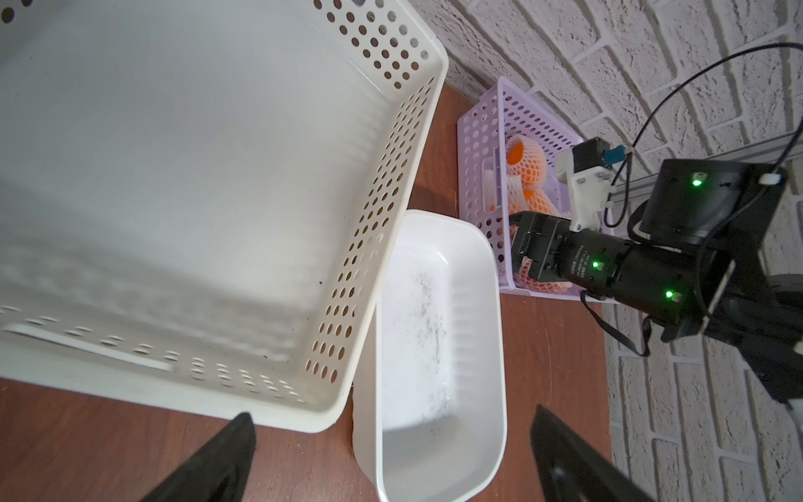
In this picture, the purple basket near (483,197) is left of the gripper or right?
right
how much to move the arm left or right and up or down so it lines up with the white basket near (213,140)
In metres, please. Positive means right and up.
-0.150, +0.065
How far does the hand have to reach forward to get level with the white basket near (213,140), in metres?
0.187
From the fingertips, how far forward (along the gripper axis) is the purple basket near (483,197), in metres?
0.287
